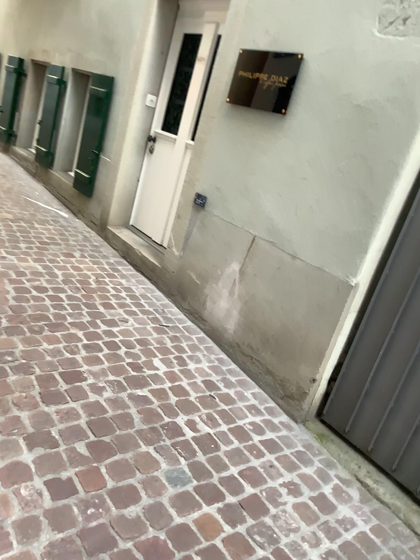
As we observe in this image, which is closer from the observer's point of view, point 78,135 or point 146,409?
point 146,409

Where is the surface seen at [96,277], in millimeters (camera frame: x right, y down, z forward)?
(-782, 27, 3209)

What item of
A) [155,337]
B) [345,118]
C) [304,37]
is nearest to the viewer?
[345,118]

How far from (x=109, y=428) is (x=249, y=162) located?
1.63m

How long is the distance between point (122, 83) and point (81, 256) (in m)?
1.51

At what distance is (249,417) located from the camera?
2225 mm

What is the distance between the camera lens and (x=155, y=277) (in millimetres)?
3357

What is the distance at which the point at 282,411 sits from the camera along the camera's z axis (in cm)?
237

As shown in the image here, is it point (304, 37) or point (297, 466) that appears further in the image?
point (304, 37)

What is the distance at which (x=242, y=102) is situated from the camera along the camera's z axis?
8.70 ft

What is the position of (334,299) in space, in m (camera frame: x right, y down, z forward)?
(0.59, 0.12, 2.19)

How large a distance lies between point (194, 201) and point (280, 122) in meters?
0.78

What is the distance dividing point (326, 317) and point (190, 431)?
2.70 feet

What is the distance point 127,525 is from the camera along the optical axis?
1.47 meters

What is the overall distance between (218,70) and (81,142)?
173cm

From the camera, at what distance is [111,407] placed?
1.99 metres

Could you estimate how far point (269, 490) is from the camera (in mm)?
1815

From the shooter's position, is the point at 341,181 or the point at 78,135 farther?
the point at 78,135

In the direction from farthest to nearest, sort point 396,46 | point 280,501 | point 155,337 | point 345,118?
1. point 155,337
2. point 345,118
3. point 396,46
4. point 280,501

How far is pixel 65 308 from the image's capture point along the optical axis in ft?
8.71

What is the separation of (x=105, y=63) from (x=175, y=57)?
0.82 metres

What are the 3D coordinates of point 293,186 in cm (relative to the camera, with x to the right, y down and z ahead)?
(44, -46, 241)

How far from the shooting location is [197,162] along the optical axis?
2938mm
